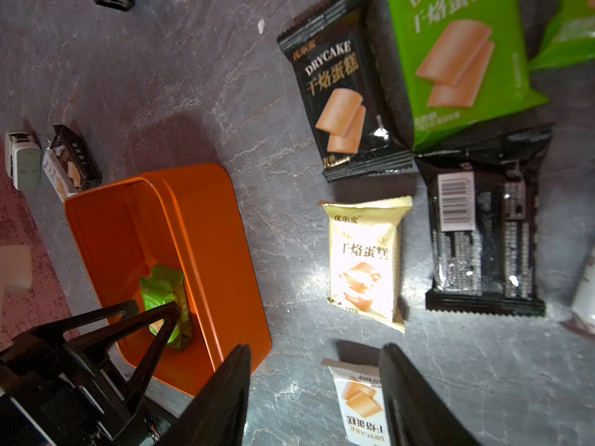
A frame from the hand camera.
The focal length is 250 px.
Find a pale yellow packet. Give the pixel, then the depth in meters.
[365, 262], 0.153 m
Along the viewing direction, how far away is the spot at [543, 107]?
roughly 0.101 m
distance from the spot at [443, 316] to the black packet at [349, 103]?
roughly 0.130 m
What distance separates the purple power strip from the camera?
I can't find the purple power strip in this picture.
